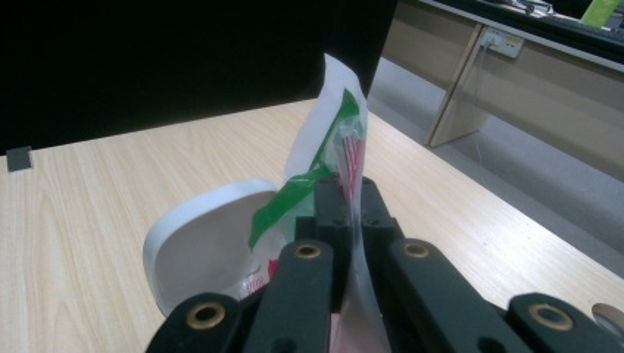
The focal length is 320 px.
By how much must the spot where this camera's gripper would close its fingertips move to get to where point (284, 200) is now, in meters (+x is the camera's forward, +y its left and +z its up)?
(0.027, 0.021, -0.004)

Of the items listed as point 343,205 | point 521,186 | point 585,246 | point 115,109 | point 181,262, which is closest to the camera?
point 343,205

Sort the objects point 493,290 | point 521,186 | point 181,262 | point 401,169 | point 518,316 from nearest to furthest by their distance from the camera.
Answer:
point 518,316, point 181,262, point 493,290, point 401,169, point 521,186

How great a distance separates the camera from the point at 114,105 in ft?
2.195

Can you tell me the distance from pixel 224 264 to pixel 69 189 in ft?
1.017

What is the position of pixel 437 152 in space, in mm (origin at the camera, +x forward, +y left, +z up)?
(1894, -747, 146)

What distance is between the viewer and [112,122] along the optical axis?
27.06 inches

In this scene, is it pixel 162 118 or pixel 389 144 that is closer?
pixel 389 144

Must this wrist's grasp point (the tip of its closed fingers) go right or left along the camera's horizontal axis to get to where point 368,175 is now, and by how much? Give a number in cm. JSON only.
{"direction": "right", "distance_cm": 7.6}

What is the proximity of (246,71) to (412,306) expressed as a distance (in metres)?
0.841

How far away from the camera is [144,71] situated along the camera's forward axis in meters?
0.670

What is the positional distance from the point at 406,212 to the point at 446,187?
0.339 feet

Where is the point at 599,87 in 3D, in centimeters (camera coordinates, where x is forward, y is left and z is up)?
(123.6, -111.8, 34.8)

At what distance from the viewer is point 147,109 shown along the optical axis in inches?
28.26

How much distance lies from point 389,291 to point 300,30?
901 millimetres

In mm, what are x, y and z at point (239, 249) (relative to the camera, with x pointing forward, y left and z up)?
(169, 38, -38)

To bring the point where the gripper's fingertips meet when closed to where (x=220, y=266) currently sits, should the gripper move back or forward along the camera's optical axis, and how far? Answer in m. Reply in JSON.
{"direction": "forward", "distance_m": 0.053}

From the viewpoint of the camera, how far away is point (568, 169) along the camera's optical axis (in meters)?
1.977

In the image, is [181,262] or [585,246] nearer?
[181,262]

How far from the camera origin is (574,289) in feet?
1.214

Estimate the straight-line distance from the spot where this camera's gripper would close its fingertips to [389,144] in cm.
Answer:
46.8

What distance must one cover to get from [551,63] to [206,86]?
139.6 centimetres

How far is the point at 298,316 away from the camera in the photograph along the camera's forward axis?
5.3cm

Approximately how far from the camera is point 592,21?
5.015ft

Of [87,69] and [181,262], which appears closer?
[181,262]

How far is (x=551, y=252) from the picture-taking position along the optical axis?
0.414m
